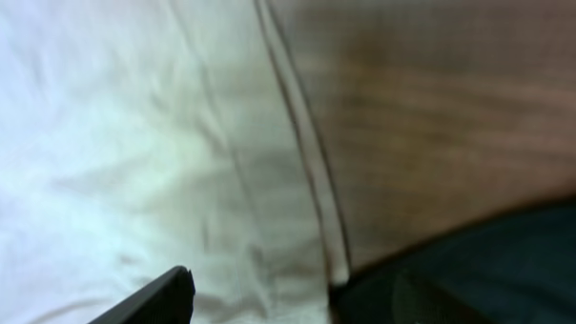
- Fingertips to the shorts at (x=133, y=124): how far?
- approx. 4.0 in
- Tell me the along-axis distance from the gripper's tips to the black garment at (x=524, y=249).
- approx. 1.6 in
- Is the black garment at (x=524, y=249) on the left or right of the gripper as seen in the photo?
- right
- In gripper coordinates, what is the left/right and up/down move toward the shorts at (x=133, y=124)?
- 2.8 in to the left and 1.3 in up
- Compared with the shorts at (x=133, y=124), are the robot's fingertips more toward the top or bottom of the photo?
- bottom
